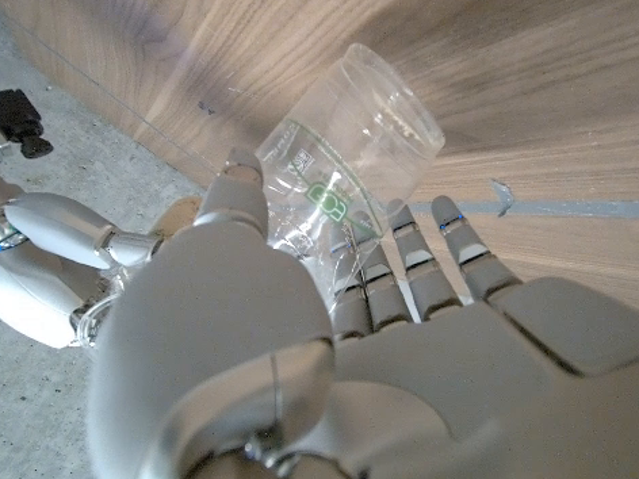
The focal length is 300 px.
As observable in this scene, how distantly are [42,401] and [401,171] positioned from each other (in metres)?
0.995

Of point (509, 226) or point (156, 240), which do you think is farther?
point (509, 226)

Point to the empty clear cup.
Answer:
(347, 150)

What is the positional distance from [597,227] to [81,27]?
59.8 cm

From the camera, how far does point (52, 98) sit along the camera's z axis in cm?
71.0

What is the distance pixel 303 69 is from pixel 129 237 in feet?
0.586

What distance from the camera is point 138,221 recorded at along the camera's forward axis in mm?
826

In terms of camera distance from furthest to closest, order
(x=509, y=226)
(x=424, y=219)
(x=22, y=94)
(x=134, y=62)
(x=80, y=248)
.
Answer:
(x=134, y=62) → (x=424, y=219) → (x=509, y=226) → (x=22, y=94) → (x=80, y=248)

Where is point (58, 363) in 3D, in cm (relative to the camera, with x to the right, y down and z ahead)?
(-61.8, 27.3, 76.2)

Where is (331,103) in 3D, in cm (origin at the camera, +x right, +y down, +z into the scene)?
(0.6, -5.8, 14.2)

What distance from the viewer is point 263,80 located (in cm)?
29.8

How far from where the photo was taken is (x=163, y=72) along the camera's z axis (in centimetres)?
39.4

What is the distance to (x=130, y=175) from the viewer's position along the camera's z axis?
804 millimetres

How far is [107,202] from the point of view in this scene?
2.570ft

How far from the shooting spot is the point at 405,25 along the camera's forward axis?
0.580 ft

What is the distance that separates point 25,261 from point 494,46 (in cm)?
32.1

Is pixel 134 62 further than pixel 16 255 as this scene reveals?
Yes

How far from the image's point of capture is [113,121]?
72.8cm
